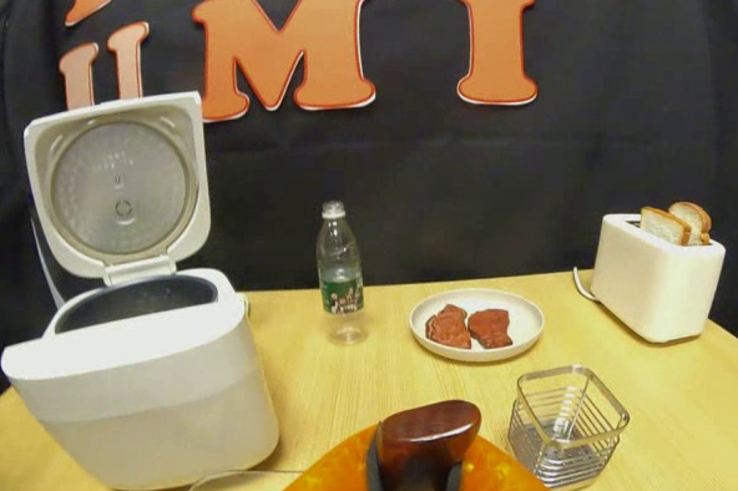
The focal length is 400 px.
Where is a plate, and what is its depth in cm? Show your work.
Pixel: (479, 298)
Edges: (410, 325), (542, 325)
Apparent span = 542 − 410 = 132 px
True span ≈ 19.4 cm
Distance = focal length × true span ÷ apparent span = 400 × 19.4 ÷ 132 = 58.8 cm
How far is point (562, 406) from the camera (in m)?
0.34
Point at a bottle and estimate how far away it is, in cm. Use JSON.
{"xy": [339, 279], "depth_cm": 53.7}
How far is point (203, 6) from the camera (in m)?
0.57
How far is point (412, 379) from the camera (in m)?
0.46
